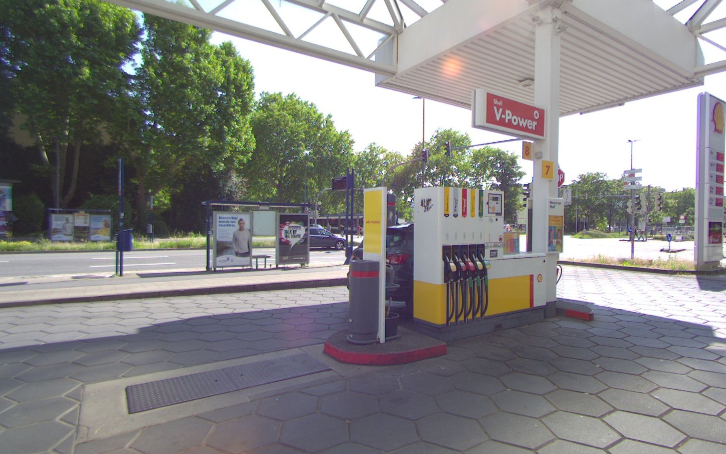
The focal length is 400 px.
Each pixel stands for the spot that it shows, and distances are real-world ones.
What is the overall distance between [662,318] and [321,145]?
57.1 m

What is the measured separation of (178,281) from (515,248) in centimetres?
832

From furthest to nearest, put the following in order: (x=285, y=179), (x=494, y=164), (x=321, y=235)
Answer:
1. (x=494, y=164)
2. (x=285, y=179)
3. (x=321, y=235)

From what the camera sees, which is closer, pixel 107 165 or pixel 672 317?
pixel 672 317

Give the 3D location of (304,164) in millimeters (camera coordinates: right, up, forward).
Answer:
(-7956, 8066, 54091)

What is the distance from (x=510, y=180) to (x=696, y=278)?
60022 mm

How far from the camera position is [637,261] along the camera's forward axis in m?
14.7

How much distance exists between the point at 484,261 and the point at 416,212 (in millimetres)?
1122

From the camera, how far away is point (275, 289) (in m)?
9.30

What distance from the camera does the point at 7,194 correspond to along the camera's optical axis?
1236 inches

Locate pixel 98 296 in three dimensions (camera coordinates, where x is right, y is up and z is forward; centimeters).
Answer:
(-511, -128, 780)

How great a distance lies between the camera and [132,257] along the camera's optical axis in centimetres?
1824

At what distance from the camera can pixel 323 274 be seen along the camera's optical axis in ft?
39.0

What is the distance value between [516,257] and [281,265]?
34.8ft

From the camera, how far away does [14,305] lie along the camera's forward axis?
6958 mm

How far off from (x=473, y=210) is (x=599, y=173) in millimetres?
86067

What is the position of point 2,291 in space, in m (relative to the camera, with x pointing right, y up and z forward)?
(-7.84, -1.35, 8.79)

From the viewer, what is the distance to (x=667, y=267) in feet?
41.6

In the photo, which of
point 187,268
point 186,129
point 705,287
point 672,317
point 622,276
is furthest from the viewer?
point 186,129

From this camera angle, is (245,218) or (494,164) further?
(494,164)

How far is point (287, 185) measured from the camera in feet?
199

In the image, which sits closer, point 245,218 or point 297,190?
point 245,218

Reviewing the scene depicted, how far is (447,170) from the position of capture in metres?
71.6
